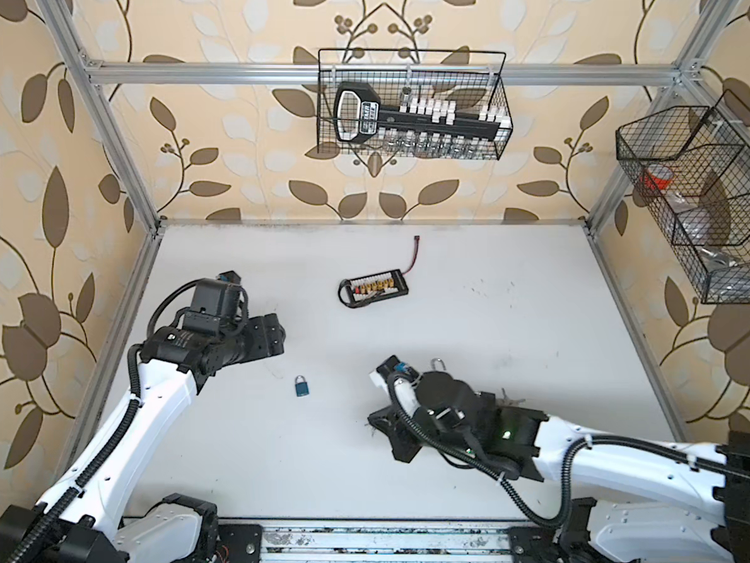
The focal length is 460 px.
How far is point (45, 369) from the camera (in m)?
0.856
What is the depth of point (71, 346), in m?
0.929
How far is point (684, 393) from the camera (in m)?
0.956
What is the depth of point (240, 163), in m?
1.131
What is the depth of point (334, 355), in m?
0.751
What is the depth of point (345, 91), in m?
0.826
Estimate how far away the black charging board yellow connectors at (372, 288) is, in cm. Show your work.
Edge pixels: (338, 296), (406, 280)
Actual size ~ 16.5 cm
Size in pixels = sqrt((406 - 338)**2 + (296 - 280)**2) = 70 px
Distance = focal length * actual size / size in pixels = 460 * 16.5 / 70 = 108.4 cm
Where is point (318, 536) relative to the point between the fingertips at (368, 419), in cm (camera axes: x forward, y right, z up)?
-0.1, -8.3, -19.5
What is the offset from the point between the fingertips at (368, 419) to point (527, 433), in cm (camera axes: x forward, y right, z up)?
-20.7, 18.4, 4.9
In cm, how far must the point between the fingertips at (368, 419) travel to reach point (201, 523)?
29.2
